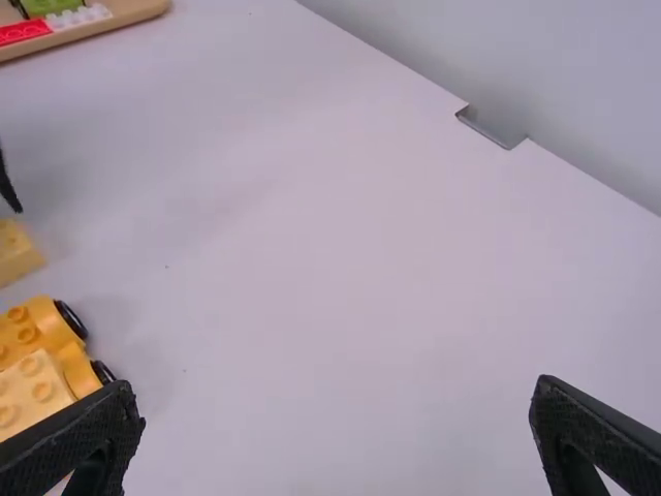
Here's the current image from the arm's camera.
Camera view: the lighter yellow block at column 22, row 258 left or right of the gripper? Left for the lighter yellow block at column 22, row 258.
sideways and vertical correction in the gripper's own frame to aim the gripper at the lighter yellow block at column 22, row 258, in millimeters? Move 198 mm left and 42 mm down.
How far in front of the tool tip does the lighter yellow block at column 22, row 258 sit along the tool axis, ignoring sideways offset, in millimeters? Looks like 156 mm.
